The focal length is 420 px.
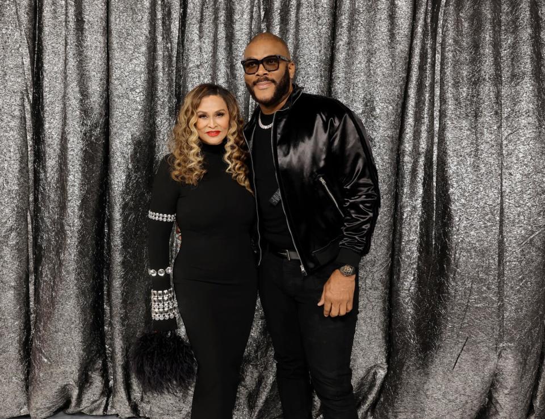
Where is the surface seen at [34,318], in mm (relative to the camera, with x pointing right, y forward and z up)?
(-1381, 2441, -634)

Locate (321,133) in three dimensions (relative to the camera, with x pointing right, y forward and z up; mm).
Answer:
(198, 1718, 309)

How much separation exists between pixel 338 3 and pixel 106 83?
1.32 m

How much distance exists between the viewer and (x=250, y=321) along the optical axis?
188cm

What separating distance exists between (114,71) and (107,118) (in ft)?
0.84

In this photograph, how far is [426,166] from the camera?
2229 millimetres

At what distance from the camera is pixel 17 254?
2.36 meters

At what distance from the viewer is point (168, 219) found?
5.81 ft

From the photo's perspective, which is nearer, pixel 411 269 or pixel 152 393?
pixel 152 393

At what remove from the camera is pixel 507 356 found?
2207mm

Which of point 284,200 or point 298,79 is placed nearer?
point 284,200

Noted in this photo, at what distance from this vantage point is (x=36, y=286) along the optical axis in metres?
2.41

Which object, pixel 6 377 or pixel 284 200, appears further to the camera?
pixel 6 377

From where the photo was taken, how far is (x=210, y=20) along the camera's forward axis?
2.28m

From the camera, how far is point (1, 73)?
7.59 feet

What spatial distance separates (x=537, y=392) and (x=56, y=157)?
115 inches

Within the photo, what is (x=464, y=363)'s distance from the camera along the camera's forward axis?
224 centimetres

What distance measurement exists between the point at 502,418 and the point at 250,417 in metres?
1.36

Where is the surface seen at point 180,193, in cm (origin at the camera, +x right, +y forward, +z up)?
(-39, 177, 7)

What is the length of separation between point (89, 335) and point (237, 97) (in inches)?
62.0

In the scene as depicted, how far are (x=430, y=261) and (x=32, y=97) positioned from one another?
7.70 ft
